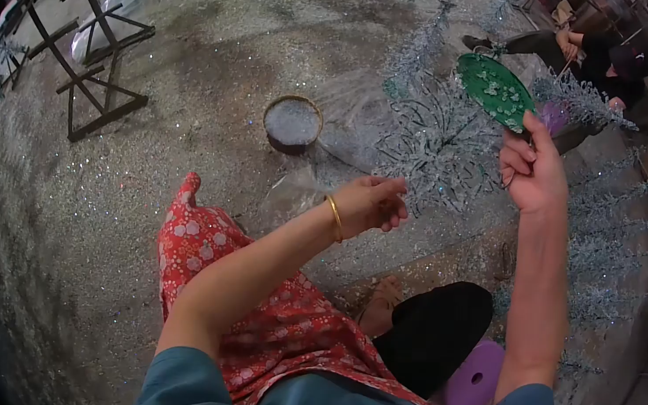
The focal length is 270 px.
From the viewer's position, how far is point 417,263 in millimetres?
823

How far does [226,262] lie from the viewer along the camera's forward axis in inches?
11.20

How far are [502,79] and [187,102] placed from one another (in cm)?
95.1

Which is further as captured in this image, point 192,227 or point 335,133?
point 335,133

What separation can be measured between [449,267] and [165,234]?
0.84m

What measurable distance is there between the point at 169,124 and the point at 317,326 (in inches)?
32.45

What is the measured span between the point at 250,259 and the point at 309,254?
7.7 cm

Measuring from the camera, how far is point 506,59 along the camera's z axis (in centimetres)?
114.9

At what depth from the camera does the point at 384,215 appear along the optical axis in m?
0.37

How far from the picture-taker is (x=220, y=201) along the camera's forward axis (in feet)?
2.63

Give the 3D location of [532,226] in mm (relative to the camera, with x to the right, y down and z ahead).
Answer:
(204, 26, 209)

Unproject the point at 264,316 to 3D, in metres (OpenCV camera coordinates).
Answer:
(-0.097, 0.178, 0.394)

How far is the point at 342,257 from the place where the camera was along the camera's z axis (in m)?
0.81

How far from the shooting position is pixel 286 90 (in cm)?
90.0

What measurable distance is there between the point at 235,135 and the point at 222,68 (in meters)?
0.30

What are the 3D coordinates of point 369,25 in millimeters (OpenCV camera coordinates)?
(186, -817, 1046)

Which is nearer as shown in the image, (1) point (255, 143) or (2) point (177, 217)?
(2) point (177, 217)

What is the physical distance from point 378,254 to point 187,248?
2.041ft

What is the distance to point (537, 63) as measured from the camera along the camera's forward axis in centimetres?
116.7

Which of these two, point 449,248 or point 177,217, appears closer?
point 177,217

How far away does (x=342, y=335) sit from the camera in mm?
418
